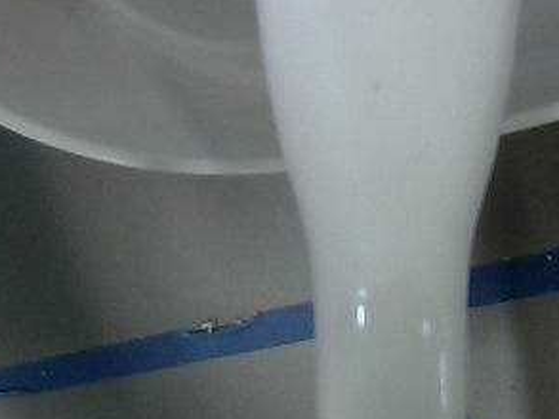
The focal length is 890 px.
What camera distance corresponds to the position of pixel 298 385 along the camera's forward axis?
227mm

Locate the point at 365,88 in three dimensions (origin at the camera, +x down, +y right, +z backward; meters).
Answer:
(-0.016, 0.011, -0.117)

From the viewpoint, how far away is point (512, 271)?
20.0cm

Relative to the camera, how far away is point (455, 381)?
121 mm

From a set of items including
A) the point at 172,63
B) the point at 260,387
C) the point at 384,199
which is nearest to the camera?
the point at 384,199

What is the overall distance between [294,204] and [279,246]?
0.01 metres

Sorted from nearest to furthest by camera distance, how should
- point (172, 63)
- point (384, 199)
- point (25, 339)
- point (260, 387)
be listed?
point (384, 199) → point (172, 63) → point (260, 387) → point (25, 339)

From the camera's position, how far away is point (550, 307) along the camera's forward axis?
0.20 meters

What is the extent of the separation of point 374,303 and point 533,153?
3.46 inches

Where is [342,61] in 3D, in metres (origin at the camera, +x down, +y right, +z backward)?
(-0.019, 0.008, -0.118)

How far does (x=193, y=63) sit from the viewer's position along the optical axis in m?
0.21

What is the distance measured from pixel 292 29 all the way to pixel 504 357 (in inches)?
4.52

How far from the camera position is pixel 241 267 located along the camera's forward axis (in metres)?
0.22

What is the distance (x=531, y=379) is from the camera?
20.5 cm

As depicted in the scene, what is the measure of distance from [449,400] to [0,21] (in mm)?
133

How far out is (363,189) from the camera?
0.12 metres

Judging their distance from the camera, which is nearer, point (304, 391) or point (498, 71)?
point (498, 71)

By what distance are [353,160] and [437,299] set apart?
0.87 inches

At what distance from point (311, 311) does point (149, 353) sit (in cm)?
5.0

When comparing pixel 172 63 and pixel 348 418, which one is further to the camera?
pixel 172 63

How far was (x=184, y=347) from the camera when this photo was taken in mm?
236

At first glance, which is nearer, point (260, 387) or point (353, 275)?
point (353, 275)

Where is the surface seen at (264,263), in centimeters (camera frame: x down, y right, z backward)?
(1.4, -0.4, -22.2)
